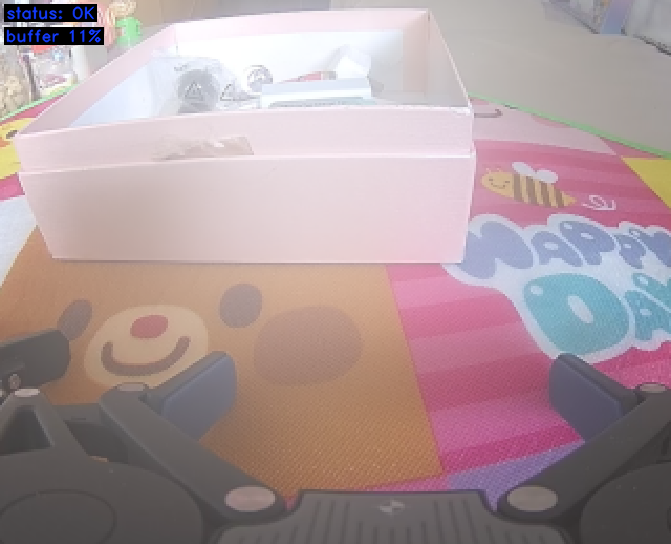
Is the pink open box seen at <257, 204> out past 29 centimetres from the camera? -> nope
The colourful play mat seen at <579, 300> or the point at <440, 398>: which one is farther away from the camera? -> colourful play mat seen at <579, 300>
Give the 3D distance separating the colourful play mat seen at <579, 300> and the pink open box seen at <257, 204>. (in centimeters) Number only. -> 13.3
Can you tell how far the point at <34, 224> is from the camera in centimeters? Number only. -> 24.1
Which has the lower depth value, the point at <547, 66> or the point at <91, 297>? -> point at <91, 297>
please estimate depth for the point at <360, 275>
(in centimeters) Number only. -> 19.2
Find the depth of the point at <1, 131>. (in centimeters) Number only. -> 35.8
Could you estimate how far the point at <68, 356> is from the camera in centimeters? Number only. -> 16.4
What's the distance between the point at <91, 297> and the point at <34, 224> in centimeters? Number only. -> 9.2
